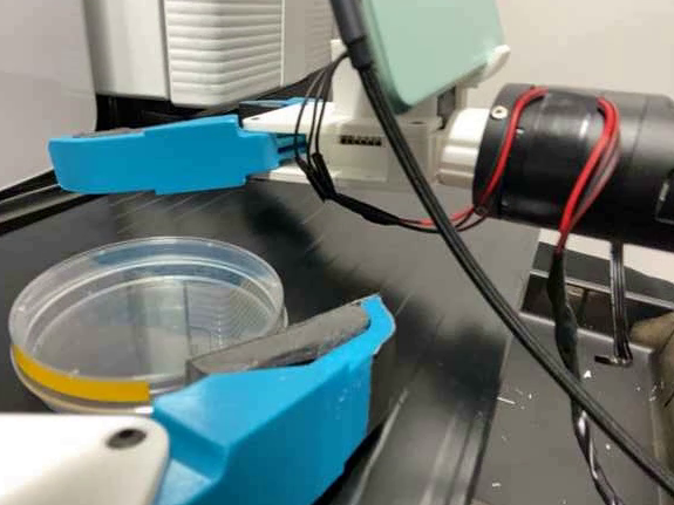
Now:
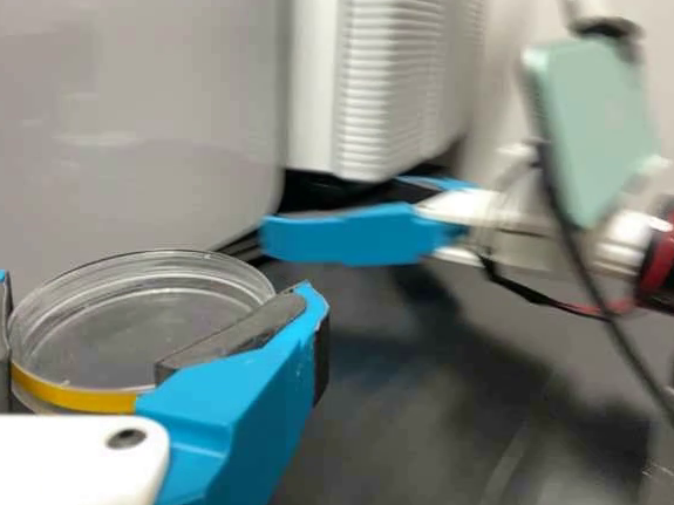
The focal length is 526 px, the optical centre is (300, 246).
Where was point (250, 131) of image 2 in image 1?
[46, 44]
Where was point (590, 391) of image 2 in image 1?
[439, 318]
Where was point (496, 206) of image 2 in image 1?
[328, 112]
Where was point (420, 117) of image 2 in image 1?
[267, 35]
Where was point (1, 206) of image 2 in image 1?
out of view
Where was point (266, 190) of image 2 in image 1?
[83, 122]
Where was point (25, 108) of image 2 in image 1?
out of view
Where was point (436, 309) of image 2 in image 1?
[279, 245]
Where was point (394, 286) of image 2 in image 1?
[235, 223]
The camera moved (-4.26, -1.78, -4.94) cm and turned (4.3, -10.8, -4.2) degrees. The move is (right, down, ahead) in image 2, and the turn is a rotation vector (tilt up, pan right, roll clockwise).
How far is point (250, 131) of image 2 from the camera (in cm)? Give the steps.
In image 1: (46, 44)
Lens distortion: small
Corrected for the turn = (46, 44) rotated by (-4.3, 10.8, 4.2) degrees = (176, 87)
Shift in x = 176 - 250 = -74 px
Pixels from centre = 176 - 300 = -124 px
Depth = (focal length * move right - pixels from centre * move ahead) / shift = (526 * (-4.26) - (-124) * (-4.94)) / (-74) = (-2240.76 - 612.56) / (-74) = -2853.32 / (-74) = 38.6 cm
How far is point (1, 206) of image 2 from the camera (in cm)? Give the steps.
In image 1: out of view, so can't triangulate
Depth by eye ~ 25.1 cm
